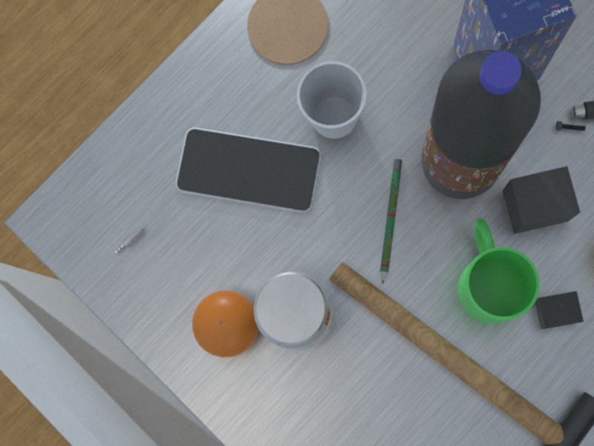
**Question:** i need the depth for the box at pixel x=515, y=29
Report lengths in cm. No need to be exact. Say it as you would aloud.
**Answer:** Eighty-five centimetres.

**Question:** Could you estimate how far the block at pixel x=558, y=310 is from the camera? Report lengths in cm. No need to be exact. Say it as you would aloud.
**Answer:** Ninety-seven centimetres.

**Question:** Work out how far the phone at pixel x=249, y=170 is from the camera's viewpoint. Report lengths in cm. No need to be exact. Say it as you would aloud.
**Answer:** One hundred three centimetres.

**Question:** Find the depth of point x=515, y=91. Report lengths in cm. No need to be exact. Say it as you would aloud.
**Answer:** Seventy-four centimetres.

